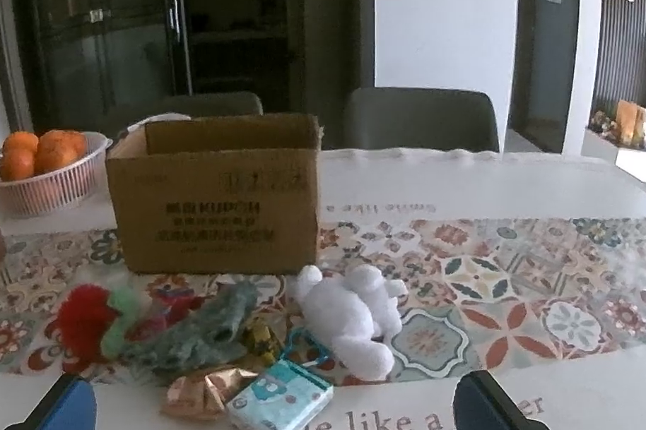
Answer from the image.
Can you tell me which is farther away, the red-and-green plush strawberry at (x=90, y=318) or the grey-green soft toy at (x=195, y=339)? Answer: the red-and-green plush strawberry
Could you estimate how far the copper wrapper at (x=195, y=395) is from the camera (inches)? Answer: about 13.0 in
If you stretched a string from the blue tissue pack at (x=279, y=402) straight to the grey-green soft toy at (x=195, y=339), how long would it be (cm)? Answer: about 8.1 cm
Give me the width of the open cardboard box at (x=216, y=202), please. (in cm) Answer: about 23.0 cm
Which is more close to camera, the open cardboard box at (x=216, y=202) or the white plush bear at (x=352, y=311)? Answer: the white plush bear
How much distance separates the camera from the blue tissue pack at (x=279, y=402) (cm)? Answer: about 32.0 cm
